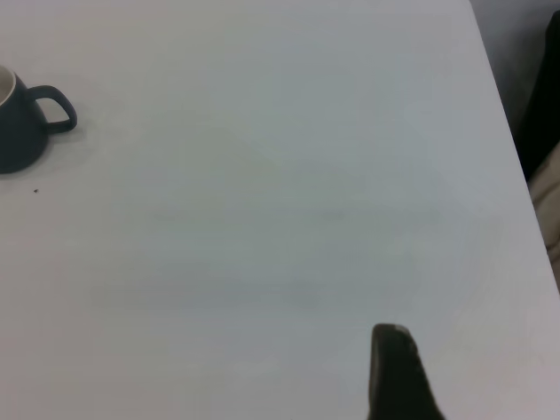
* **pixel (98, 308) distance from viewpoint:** 0.494 meters.
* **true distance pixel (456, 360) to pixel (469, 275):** 0.085 meters.
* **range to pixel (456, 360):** 0.475 meters.
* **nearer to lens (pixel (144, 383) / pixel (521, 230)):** Pixel (144, 383).
